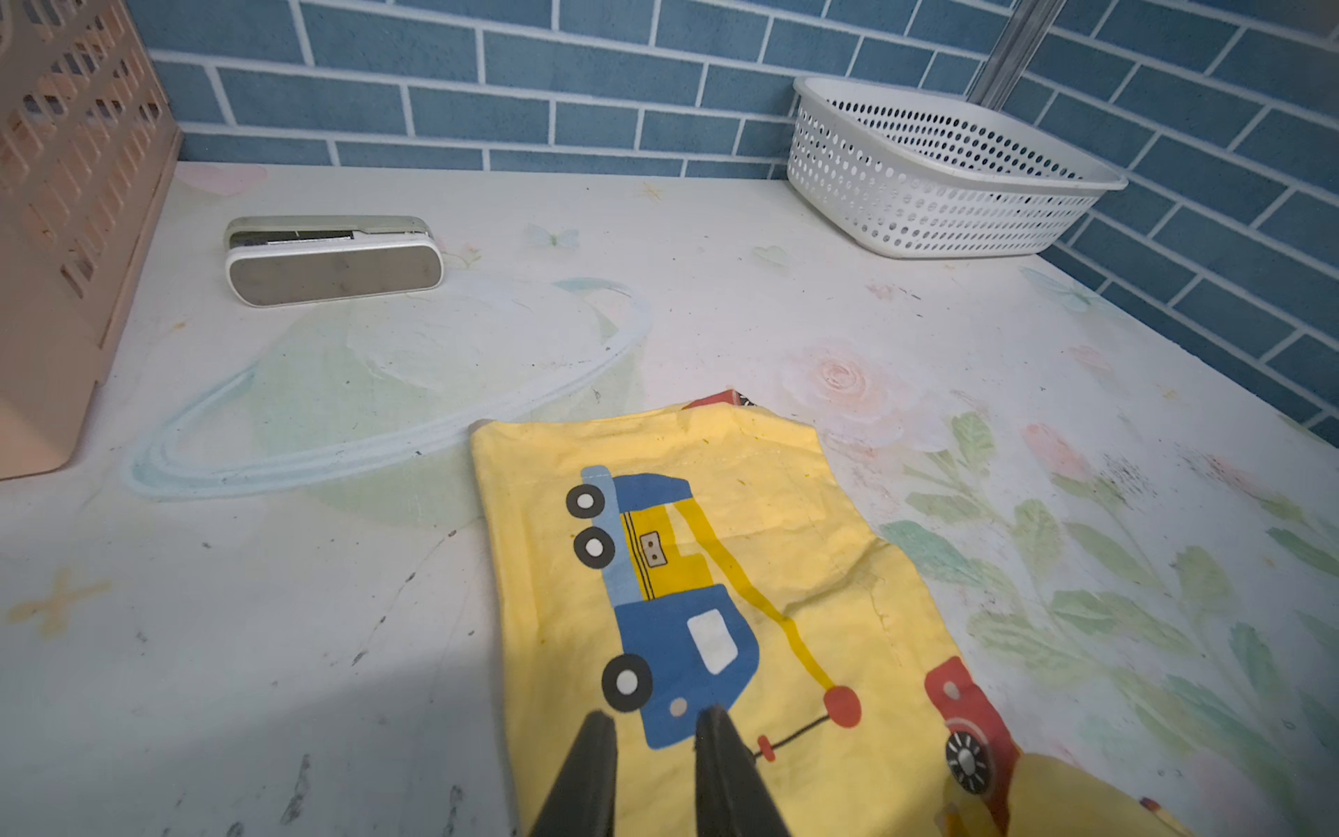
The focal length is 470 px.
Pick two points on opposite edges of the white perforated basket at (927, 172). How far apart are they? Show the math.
Physical size ~ 31.6 cm
Edge pixels: (790, 157), (1095, 200)
Size in the image = sqrt((1095 - 790)**2 + (200 - 157)**2) = 308 px
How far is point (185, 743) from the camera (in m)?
0.140
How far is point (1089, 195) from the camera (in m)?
0.480
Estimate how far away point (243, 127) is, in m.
0.357
